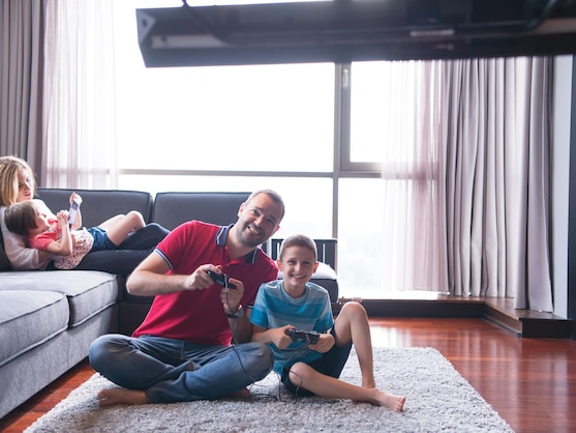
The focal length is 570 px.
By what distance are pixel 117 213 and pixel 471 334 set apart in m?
2.12

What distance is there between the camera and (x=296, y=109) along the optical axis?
13.9 ft

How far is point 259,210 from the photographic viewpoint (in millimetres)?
1814

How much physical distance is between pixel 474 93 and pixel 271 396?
2.73 metres

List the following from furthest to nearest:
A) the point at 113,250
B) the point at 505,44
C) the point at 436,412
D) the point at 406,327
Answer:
the point at 406,327
the point at 113,250
the point at 436,412
the point at 505,44

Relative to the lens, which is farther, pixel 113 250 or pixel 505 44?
pixel 113 250

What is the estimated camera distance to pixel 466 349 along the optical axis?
2.87 m

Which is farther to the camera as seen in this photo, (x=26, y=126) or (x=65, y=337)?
(x=26, y=126)

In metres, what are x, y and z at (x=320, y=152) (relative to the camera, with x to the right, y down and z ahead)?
(0.24, -0.47, 4.24)

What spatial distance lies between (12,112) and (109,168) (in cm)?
76

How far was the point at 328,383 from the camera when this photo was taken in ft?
6.21

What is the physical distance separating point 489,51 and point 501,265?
2899 millimetres

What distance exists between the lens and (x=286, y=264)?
189 centimetres

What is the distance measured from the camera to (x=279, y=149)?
425 centimetres

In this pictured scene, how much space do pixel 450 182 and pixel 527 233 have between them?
62cm

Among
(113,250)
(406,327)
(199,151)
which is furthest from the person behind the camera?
(199,151)

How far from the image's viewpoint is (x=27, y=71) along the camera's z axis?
400 centimetres

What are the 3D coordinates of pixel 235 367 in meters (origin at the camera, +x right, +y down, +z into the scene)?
(-0.17, 0.48, 1.82)

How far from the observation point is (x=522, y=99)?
3769mm

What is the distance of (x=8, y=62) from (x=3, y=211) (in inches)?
65.5

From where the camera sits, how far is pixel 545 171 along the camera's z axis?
11.5ft

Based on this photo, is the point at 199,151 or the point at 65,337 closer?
the point at 65,337

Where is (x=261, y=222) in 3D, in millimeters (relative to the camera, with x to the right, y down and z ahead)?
(-85, 18, 1800)
